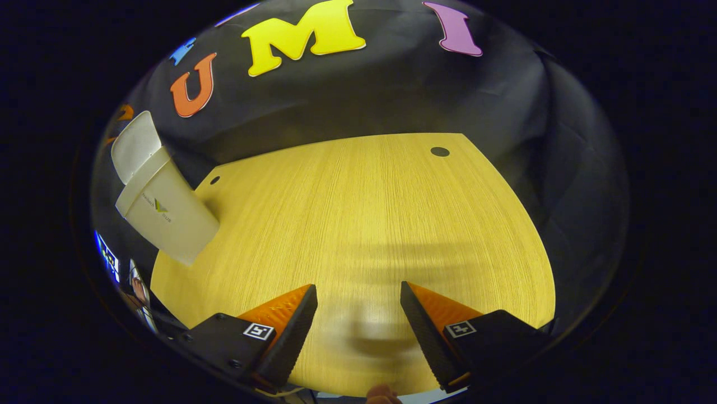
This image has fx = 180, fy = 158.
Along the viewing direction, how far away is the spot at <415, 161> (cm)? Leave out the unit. 43.2
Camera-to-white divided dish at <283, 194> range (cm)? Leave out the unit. not in the image
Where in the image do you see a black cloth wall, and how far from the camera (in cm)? <392, 95>, 42.3 cm
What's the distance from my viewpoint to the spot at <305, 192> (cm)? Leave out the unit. 40.8
